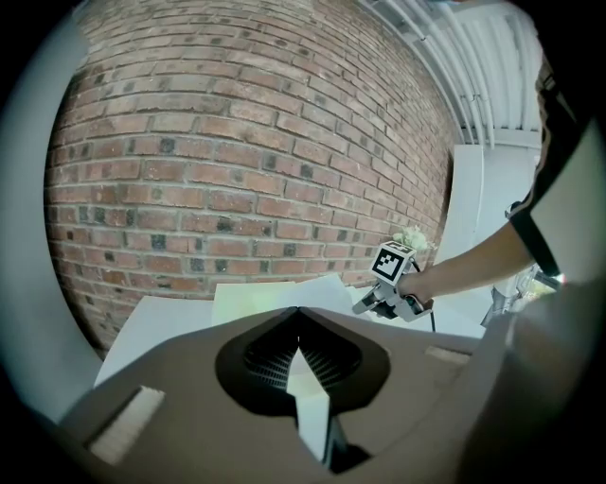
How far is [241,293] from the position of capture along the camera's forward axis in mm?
375

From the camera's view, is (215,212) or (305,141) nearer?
(215,212)

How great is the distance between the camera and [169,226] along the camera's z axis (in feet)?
0.91

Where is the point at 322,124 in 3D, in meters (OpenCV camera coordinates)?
(0.066, -0.349, 0.356)

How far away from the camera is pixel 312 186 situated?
1.330ft

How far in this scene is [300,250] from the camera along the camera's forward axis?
45.1 centimetres

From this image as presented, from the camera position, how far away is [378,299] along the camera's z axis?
277mm

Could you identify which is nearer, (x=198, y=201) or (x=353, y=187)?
(x=198, y=201)

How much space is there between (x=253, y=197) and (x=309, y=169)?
0.18 meters

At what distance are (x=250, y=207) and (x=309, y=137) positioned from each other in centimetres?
26.0

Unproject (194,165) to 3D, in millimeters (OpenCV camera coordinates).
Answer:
(-247, -175, 266)

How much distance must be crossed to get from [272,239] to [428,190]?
1051 mm

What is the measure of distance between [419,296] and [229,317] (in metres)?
0.41

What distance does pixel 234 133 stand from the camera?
0.28 m

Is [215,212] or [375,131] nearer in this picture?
[215,212]

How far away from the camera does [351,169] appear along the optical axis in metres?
0.44

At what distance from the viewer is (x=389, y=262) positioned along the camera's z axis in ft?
0.84
